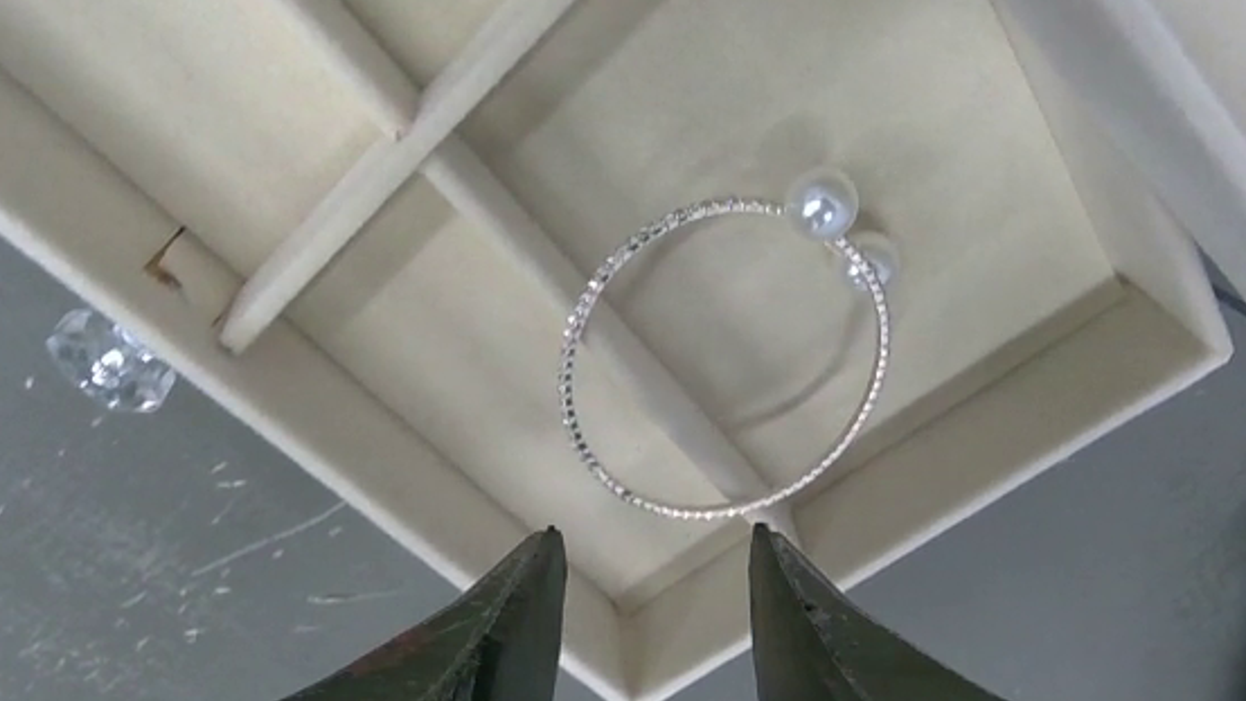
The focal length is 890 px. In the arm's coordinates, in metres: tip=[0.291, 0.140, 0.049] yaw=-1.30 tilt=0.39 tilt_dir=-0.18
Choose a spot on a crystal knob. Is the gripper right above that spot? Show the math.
Crystal knob: at (95, 352)
Going straight down, the gripper lands at: (627, 446)
Gap right in the picture ≈ -0.092 m
Gap up in the picture ≈ 0.028 m
Picture right, in the arm's axes = (cos(yaw), sin(yaw)) = (cos(-1.30), sin(-1.30)) = (0.267, -0.964)
Picture up, in the arm's axes = (-sin(yaw), cos(yaw)) = (0.964, 0.267)
Move = gap right · picture right + gap up · picture up = -0.092 · (0.267, -0.964) + 0.028 · (0.964, 0.267) = (0.002, 0.096) m
New position = tip + move = (0.291, 0.140) + (0.002, 0.096) = (0.293, 0.236) m
Distance to move = √(0.002² + 0.096²) = 0.096 m
Lined up (within 0.02 m)? 0.096 ≥ 0.02, so no
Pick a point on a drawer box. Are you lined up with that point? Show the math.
Drawer box: at (194, 66)
Going straight down, the gripper lands at: (627, 446)
Gap right in the picture ≈ -0.065 m
Gap up in the picture ≈ 0.073 m
Picture right, in the arm's axes = (cos(yaw), sin(yaw)) = (cos(-1.30), sin(-1.30)) = (0.267, -0.964)
Picture up, in the arm's axes = (-sin(yaw), cos(yaw)) = (0.964, 0.267)
Move = gap right · picture right + gap up · picture up = -0.065 · (0.267, -0.964) + 0.073 · (0.964, 0.267) = (0.053, 0.082) m
New position = tip + move = (0.291, 0.140) + (0.053, 0.082) = (0.344, 0.222) m
Distance to move = √(0.053² + 0.082²) = 0.098 m
Lined up (within 0.02 m)? 0.098 ≥ 0.02, so no
